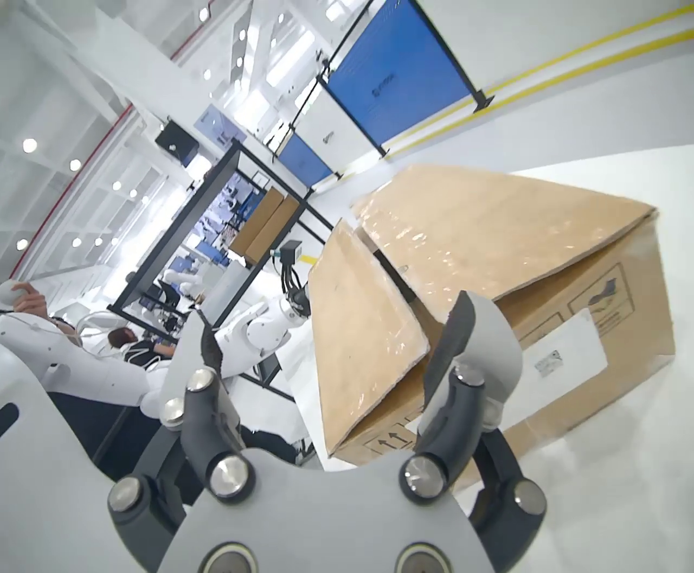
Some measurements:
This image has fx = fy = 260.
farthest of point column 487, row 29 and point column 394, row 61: Point column 394, row 61.
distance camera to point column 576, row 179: 0.3 meters.
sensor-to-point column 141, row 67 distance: 3.1 meters.
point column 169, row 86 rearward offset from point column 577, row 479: 3.1 meters.
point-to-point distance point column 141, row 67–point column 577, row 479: 5.0 meters.
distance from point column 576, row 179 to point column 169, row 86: 4.7 meters.
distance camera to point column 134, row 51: 3.1 meters.
